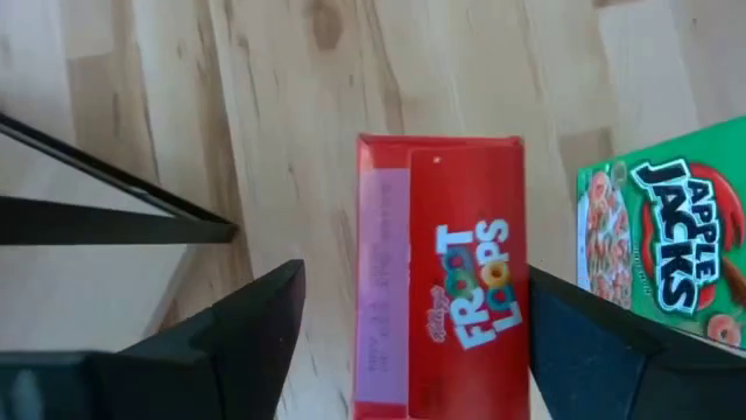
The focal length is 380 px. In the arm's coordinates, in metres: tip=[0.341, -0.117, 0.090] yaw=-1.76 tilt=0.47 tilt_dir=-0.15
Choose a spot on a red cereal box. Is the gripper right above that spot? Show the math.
Red cereal box: pixel (441, 345)
Where the gripper would land: (410, 279)
Gap right in the image ≈ 0.006 m
Gap up in the image ≈ -0.013 m
Image right, in the arm's axes = (cos(yaw), sin(yaw)) = (cos(-1.76), sin(-1.76)) = (-0.188, -0.982)
Image up, in the arm's axes = (-sin(yaw), cos(yaw)) = (0.982, -0.188)
Move = gap right × image right + gap up × image up = 0.006 × (-0.188, -0.982) + (-0.013) × (0.982, -0.188) = (-0.014, -0.003) m
Goal = tip + move = (0.341, -0.117) + (-0.014, -0.003) = (0.327, -0.120) m
Length of the move = √((-0.014)² + (-0.003)²) = 0.014 m
Lined up (within 0.02 m)? 0.014 < 0.02, so yes
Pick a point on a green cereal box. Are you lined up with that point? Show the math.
Green cereal box: pixel (661, 219)
Where the gripper would land: (410, 279)
Gap right in the image ≈ 0.101 m
Gap up in the image ≈ 0.020 m
Image right, in the arm's axes = (cos(yaw), sin(yaw)) = (cos(-1.76), sin(-1.76)) = (-0.188, -0.982)
Image up, in the arm's axes = (-sin(yaw), cos(yaw)) = (0.982, -0.188)
Move = gap right × image right + gap up × image up = 0.101 × (-0.188, -0.982) + 0.020 × (0.982, -0.188) = (0.001, -0.103) m
Goal = tip + move = (0.341, -0.117) + (0.001, -0.103) = (0.342, -0.220) m
Length of the move = √(0.001² + (-0.103)²) = 0.103 m
Lined up (within 0.02 m)? 0.103 ≥ 0.02, so no
